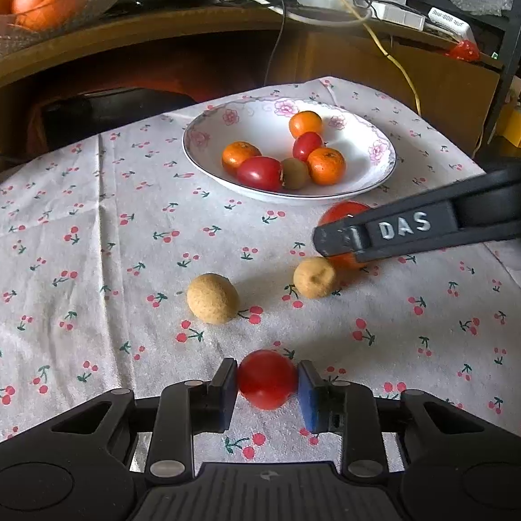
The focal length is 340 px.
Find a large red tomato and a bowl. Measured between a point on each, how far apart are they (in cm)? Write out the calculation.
Large red tomato: at (265, 374), depth ≈ 13.9 cm
Bowl: at (255, 120), depth ≈ 31.6 cm
Offset across the image ≈ 21.2 cm
Depth offset = 31.6 - 13.9 = 17.7 cm
Distance = √(offset across the image² + depth offset²) = √(21.2² + 17.7²) = 27.6 cm
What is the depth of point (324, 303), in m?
0.20
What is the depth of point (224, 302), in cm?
17.5
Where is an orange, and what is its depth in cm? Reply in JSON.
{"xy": [305, 120], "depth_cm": 28.8}
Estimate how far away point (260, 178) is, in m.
0.23
